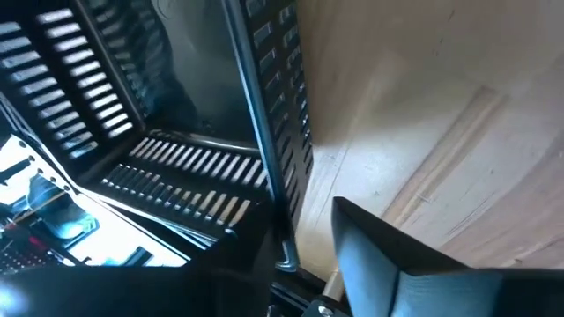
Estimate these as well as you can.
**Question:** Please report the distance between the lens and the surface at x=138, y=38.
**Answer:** The surface at x=138, y=38 sits about 0.150m away.

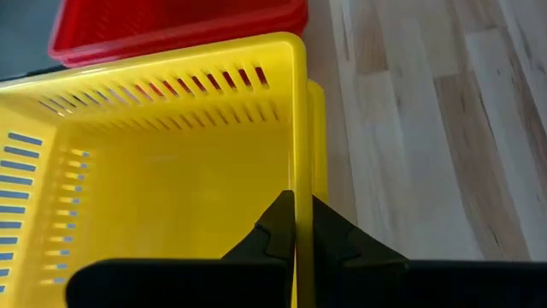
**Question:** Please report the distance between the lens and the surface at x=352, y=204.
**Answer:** The surface at x=352, y=204 sits about 0.306m away.

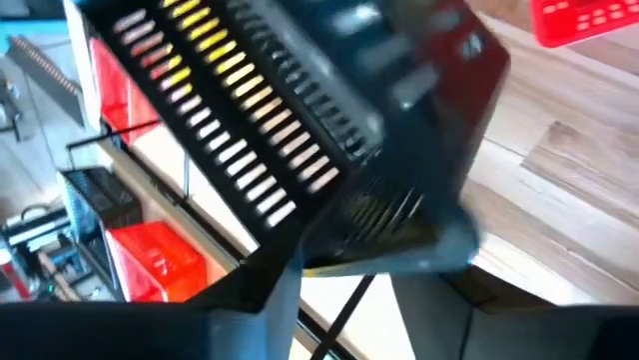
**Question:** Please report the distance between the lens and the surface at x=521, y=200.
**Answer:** The surface at x=521, y=200 sits about 0.279m away.

